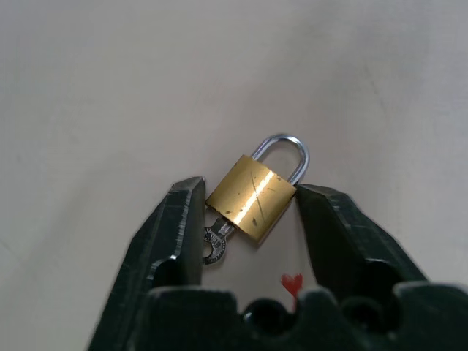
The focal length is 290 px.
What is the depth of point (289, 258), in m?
0.101
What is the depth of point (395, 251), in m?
0.065
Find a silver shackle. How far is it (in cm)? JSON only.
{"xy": [270, 140], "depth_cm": 11.2}
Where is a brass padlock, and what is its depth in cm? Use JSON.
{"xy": [252, 197], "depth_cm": 9.9}
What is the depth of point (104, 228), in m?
0.102
